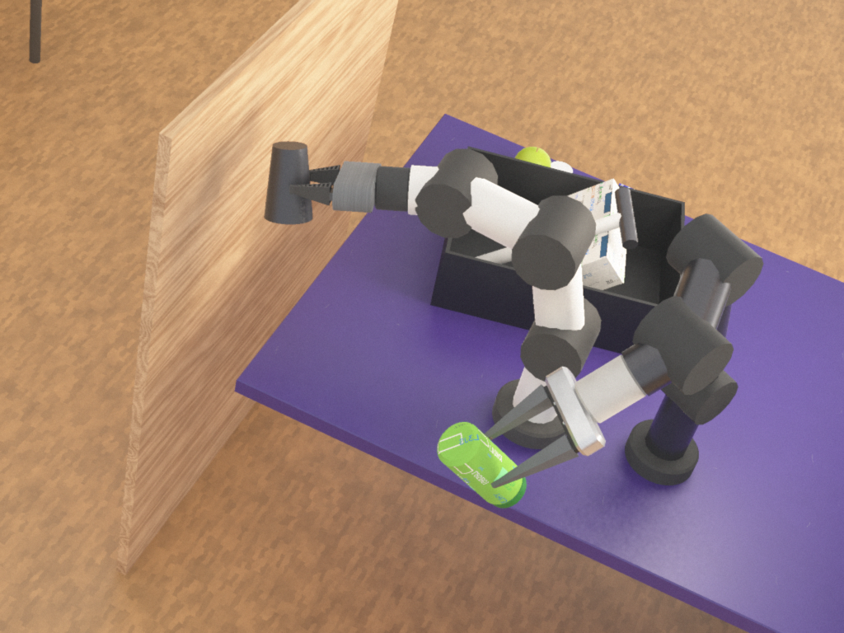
Is the jar located at (479, 464) less than 3 ft from the camera? Yes or no? no
Quick one: depth of the spot at pixel (668, 234) in feet? 8.6
Quick one: depth of the cup located at (280, 180) in feet? 7.1
